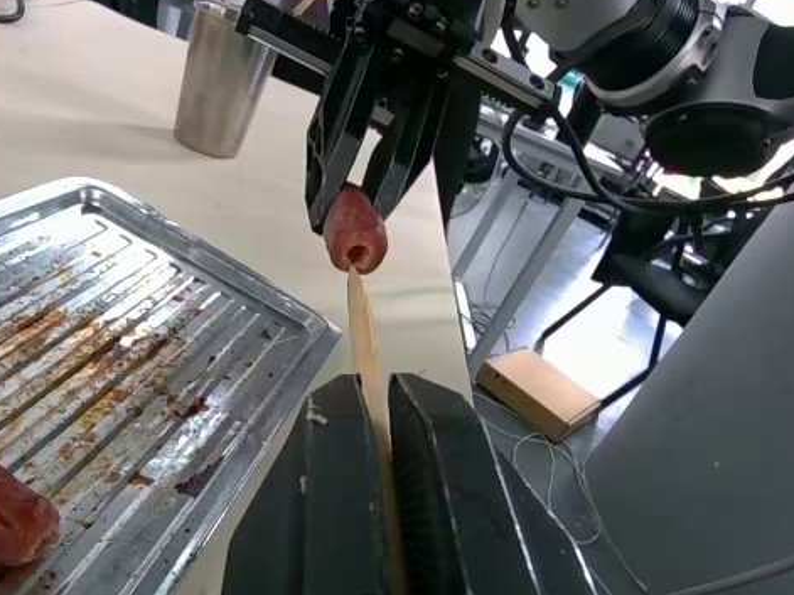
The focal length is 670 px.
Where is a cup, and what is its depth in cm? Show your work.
Location: (223, 80)
Opposite edges: (185, 74), (262, 91)
Span in the image = √((262 - 185)² + (91 - 74)²) = 79 px
True span ≈ 5.3 cm
Depth = focal length × true span / span in the image = 670 × 5.3 / 79 = 44.9 cm
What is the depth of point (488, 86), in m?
0.225
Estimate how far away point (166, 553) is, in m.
0.176
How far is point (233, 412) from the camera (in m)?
0.238
